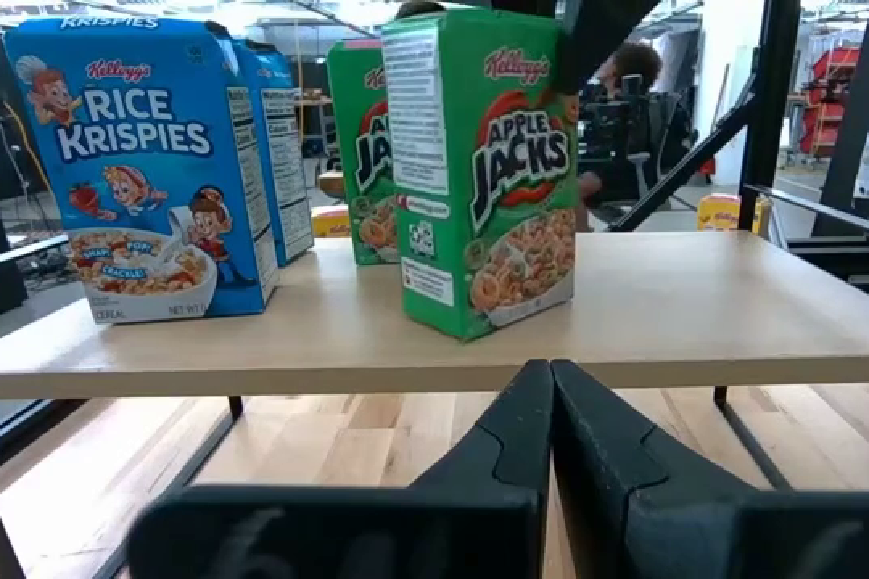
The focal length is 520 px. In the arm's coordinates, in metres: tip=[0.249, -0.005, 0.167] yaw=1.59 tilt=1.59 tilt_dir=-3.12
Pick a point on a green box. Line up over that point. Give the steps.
Green box: at (480, 123)
Going straight down, the gripper lands at: (555, 535)
Error right in the picture ≈ -0.019 m
Error up in the picture ≈ 0.108 m
Picture right, in the arm's axes = (cos(yaw), sin(yaw)) = (cos(1.59), sin(1.59)) = (-0.019, 1.000)
Picture up, in the arm's axes = (-sin(yaw), cos(yaw)) = (-1.000, -0.019)
Move = error right * picture right + error up * picture up = -0.019 * (-0.019, 1.000) + 0.108 * (-1.000, -0.019) = (-0.108, -0.021) m
Target = tip + move = (0.249, -0.005) + (-0.108, -0.021) = (0.141, -0.026) m
Distance to move = sqrt((-0.108)^2 + (-0.021)^2) = 0.110 m
Lined up before the move (within 0.02 m)? 0.110 >= 0.02, so no
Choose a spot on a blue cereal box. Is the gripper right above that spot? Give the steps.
Blue cereal box: at (263, 61)
Going straight down, the gripper lands at: (555, 535)
Error right in the picture ≈ -0.141 m
Error up in the picture ≈ 0.208 m
Picture right, in the arm's axes = (cos(yaw), sin(yaw)) = (cos(1.59), sin(1.59)) = (-0.019, 1.000)
Picture up, in the arm's axes = (-sin(yaw), cos(yaw)) = (-1.000, -0.019)
Move = error right * picture right + error up * picture up = -0.141 * (-0.019, 1.000) + 0.208 * (-1.000, -0.019) = (-0.205, -0.145) m
Target = tip + move = (0.249, -0.005) + (-0.205, -0.145) = (0.044, -0.150) m
Distance to move = sqrt((-0.205)^2 + (-0.145)^2) = 0.251 m
Lined up (within 0.02 m)? 0.251 >= 0.02, so no
